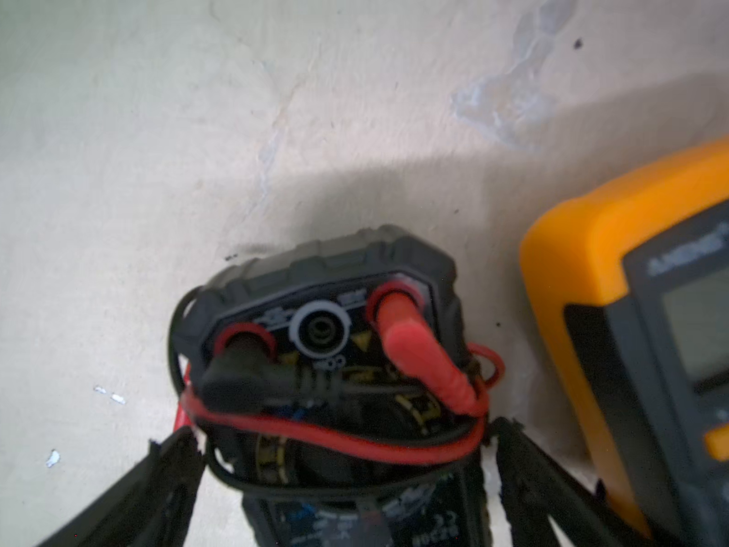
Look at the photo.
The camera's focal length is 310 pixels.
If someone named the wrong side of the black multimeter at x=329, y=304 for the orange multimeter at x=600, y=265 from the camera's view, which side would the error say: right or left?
left
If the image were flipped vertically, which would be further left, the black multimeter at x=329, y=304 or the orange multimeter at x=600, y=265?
the black multimeter
